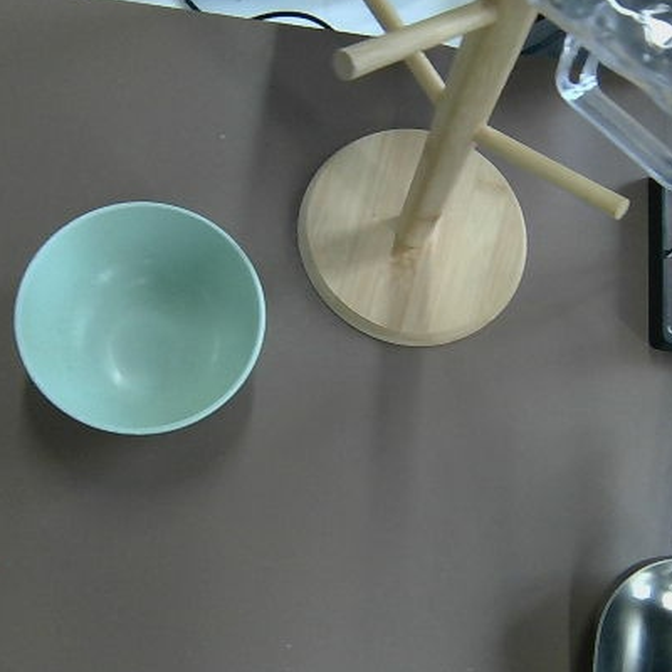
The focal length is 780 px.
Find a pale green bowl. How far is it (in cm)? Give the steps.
Pixel: (140, 303)
Opposite edges: (54, 403), (224, 233)
Size in the image = sqrt((224 - 54)**2 + (403 - 233)**2) = 240 px
Real size ~ 13.3 cm
Distance = focal length * real size / size in the image = 780 * 13.3 / 240 = 43.2 cm
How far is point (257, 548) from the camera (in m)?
0.457
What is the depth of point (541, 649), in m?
0.458
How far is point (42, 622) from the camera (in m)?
0.436
